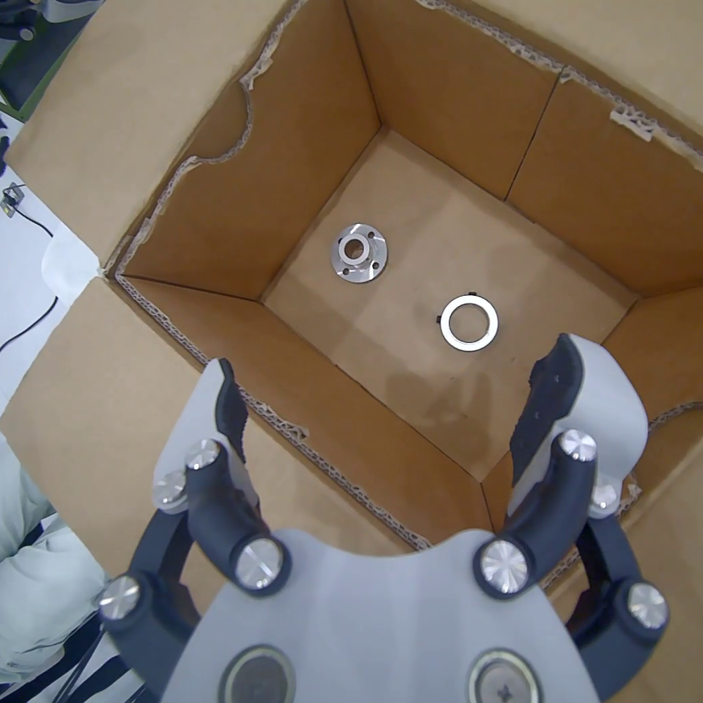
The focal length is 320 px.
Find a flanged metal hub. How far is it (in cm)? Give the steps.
Position in the image: (358, 251)
Edges: (350, 282), (369, 225)
Span in pixels = sqrt((369 - 350)^2 + (282 - 225)^2) = 60 px
Actual span ≈ 5.8 cm
Depth = focal length * actual span / span in pixels = 320 * 5.8 / 60 = 30.9 cm
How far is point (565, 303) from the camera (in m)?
0.28
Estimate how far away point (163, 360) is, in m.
0.17
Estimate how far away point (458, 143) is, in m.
0.26
